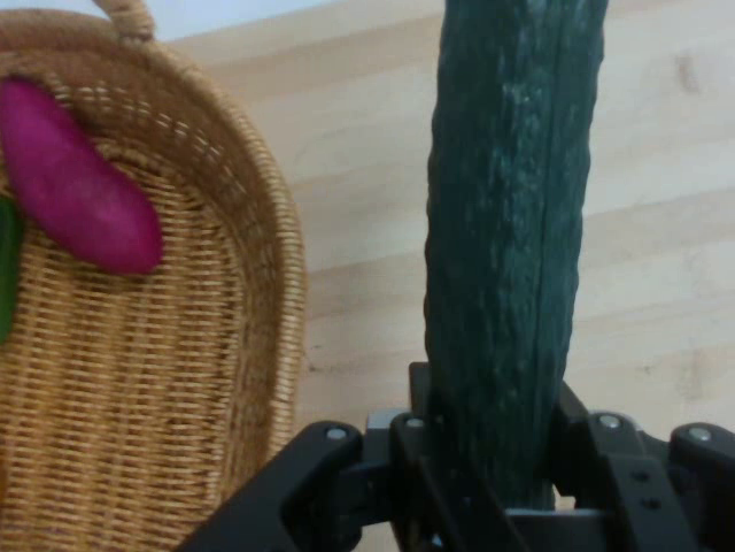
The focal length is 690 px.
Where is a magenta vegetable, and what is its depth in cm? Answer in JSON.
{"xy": [85, 204], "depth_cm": 31.8}
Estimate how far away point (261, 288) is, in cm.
34.0
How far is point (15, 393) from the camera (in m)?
0.360
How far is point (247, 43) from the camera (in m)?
0.371
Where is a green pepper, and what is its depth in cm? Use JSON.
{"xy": [12, 223], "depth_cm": 34.5}
